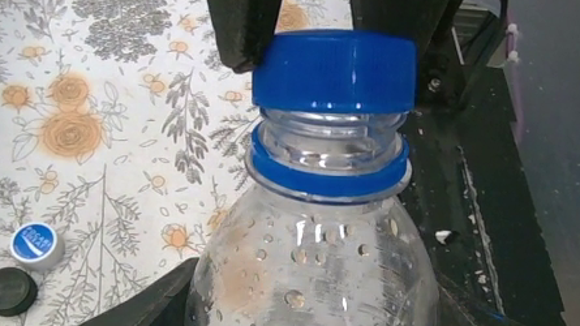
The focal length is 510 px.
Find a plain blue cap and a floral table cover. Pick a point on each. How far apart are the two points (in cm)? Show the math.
Plain blue cap: at (323, 71), depth: about 8.1 cm
Floral table cover: at (74, 102), depth: about 40.0 cm
Gap in the image plane: about 20.1 cm
Depth gap = 40.0 - 8.1 = 31.9 cm
Total distance = sqrt(gap in the image plane^2 + depth gap^2) = sqrt(20.1^2 + 31.9^2) = 37.7 cm
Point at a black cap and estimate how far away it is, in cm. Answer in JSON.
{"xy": [8, 291], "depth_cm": 31.9}
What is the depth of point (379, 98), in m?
0.082
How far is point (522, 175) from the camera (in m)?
0.446
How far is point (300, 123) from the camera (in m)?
0.085
